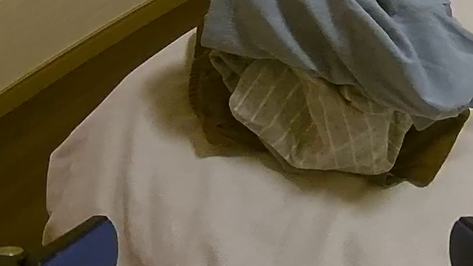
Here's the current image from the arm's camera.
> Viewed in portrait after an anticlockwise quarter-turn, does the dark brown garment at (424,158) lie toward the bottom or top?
Top
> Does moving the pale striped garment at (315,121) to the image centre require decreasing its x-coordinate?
Yes
